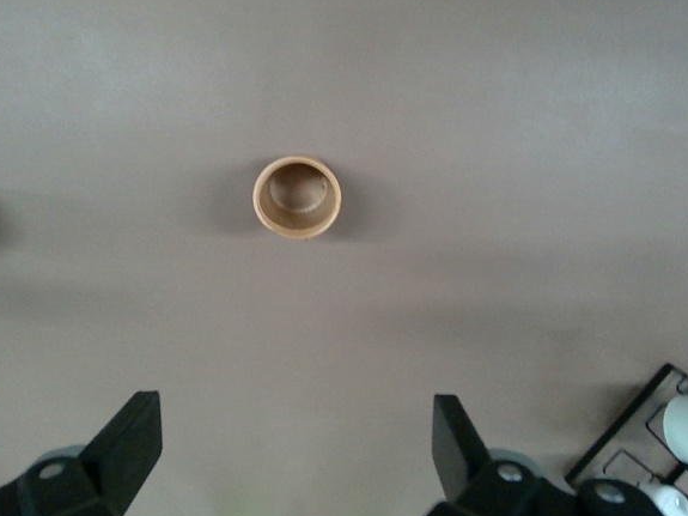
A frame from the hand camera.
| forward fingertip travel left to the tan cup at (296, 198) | 405 millimetres |
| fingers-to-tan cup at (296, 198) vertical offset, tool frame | 60 millimetres up |
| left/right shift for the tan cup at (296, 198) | 29 millimetres to the left |
